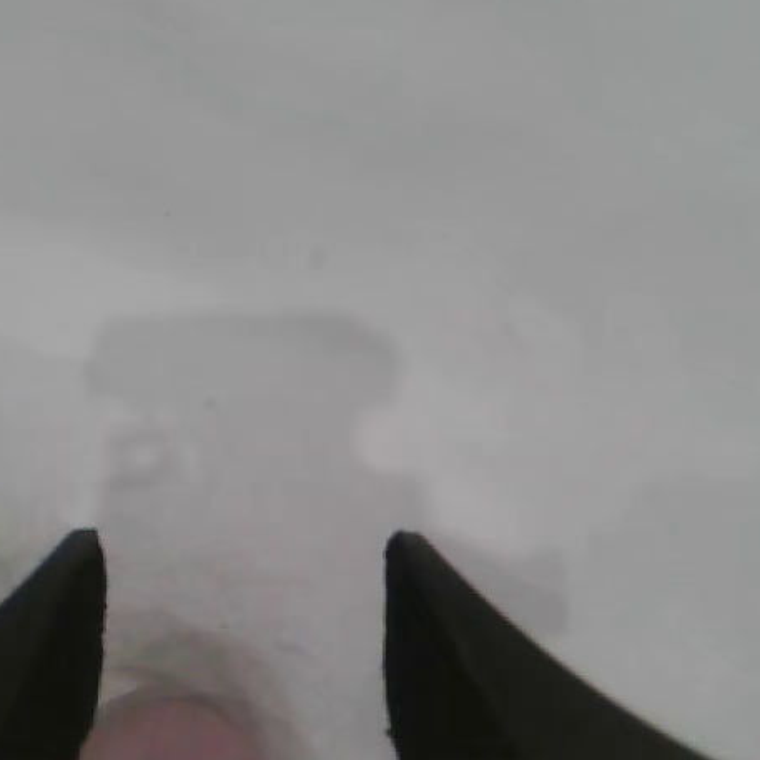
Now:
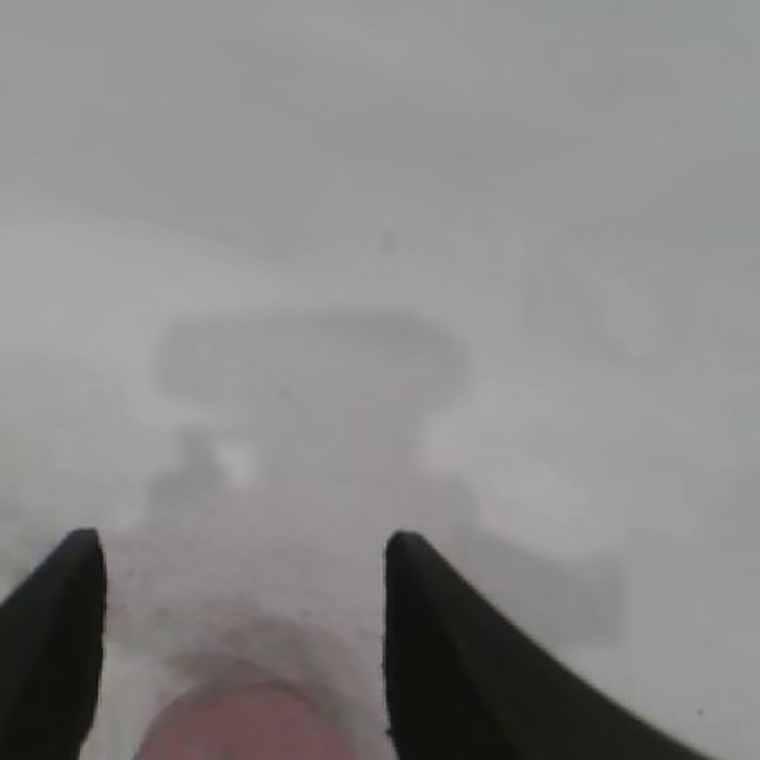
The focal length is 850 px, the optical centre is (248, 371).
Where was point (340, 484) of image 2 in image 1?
[271, 496]
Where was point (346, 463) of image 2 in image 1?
[279, 475]
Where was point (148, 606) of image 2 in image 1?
hidden
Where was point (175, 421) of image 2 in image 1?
[109, 423]
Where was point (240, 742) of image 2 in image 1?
[152, 752]
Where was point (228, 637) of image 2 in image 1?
[148, 645]
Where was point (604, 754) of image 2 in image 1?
on the gripper
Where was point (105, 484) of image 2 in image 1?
[33, 483]
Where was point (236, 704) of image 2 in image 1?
[151, 713]
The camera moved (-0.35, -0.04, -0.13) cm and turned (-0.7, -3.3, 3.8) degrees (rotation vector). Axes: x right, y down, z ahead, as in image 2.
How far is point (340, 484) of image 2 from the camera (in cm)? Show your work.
In image 1: (271, 496)
Lens distortion: small
With the camera's turn undone = (271, 496) rotated by (0.7, 3.3, -3.8) degrees = (328, 482)
Shift in x = 328 - 340 = -12 px
Pixels from centre = 328 - 248 = 80 px
Depth = (focal length * move right - pixels from centre * move ahead) / shift = (850 * (-0.35) - 80 * (-0.13)) / (-12) = (-297.5 - (-10.4)) / (-12) = -287.1 / (-12) = 23.9 cm
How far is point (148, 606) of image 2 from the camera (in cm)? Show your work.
In image 1: hidden, so can't triangulate
Depth ≈ 24.1 cm
